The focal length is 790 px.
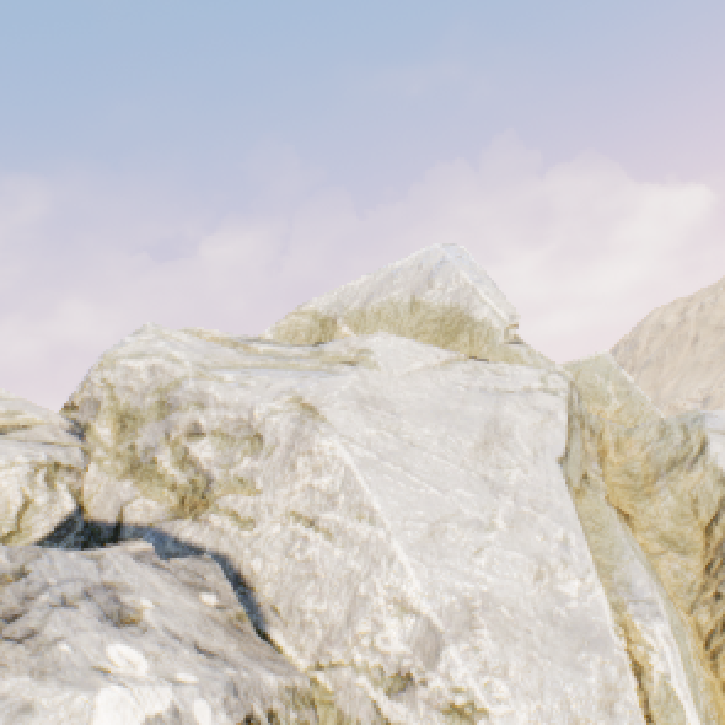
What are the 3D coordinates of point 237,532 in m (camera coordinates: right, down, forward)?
(-1.33, 1.78, 9.58)

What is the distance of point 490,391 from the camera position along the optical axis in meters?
11.3

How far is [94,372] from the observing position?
40.7ft

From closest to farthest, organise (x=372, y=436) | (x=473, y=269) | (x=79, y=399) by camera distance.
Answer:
(x=372, y=436), (x=79, y=399), (x=473, y=269)

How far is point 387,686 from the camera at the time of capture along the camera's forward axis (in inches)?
309

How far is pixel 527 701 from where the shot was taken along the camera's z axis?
294 inches

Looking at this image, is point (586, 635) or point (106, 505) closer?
point (586, 635)

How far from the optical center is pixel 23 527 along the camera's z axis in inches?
417

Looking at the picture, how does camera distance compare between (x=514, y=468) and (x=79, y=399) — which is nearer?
(x=514, y=468)

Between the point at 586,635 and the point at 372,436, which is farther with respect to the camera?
the point at 372,436

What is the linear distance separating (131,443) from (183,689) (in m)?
4.36

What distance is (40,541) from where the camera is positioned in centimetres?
1064

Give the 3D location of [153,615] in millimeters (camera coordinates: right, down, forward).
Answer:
(-1922, 2287, 8415)

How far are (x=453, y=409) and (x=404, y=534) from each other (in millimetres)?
2517

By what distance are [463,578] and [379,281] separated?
6.82m

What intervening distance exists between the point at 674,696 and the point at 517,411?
4083 mm

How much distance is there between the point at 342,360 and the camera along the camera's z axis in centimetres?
1132

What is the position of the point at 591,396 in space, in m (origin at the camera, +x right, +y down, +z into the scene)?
(5.32, 0.70, 18.17)

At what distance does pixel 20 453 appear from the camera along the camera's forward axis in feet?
35.6

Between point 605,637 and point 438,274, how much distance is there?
7095 millimetres

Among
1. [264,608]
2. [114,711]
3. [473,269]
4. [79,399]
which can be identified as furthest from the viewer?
[473,269]

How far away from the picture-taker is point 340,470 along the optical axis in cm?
926

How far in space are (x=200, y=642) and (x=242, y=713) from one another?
0.88 metres
